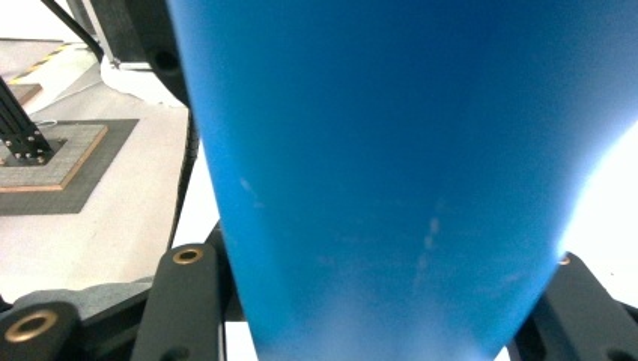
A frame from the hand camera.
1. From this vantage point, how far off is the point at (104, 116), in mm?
1603 mm.
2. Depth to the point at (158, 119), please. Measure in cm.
158.4 cm.
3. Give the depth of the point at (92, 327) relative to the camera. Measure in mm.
67 mm.
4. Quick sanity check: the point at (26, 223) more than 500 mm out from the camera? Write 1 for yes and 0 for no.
1
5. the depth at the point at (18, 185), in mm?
1210 mm.
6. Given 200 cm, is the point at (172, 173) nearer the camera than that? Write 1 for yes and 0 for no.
1
